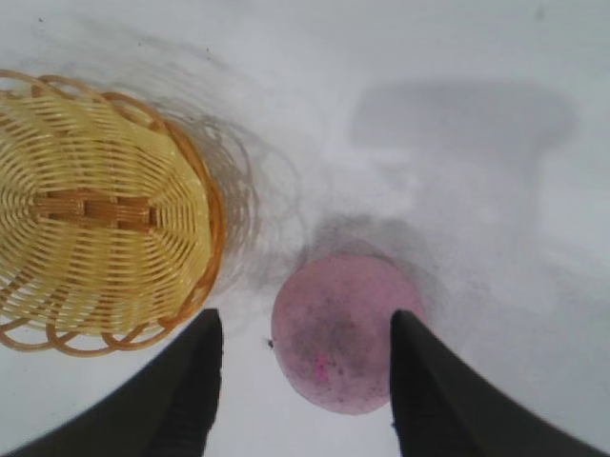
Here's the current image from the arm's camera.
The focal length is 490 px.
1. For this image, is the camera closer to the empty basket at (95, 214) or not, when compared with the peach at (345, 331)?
No.
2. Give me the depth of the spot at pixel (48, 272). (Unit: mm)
245
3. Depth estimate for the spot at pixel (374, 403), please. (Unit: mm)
179
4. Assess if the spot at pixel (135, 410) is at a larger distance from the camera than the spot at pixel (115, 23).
No.
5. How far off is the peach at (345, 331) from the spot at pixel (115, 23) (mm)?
188
